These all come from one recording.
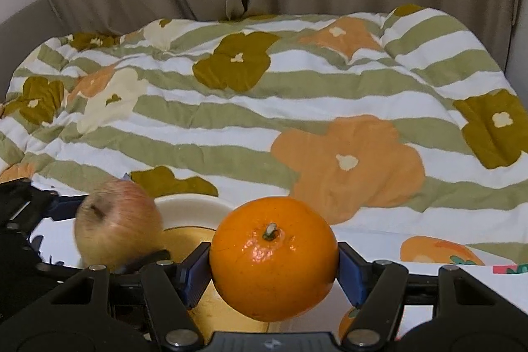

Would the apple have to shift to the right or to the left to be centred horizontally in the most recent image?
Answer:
right
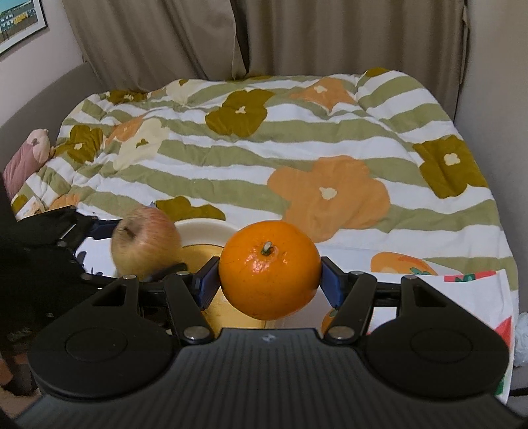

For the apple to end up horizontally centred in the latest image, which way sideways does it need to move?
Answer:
right
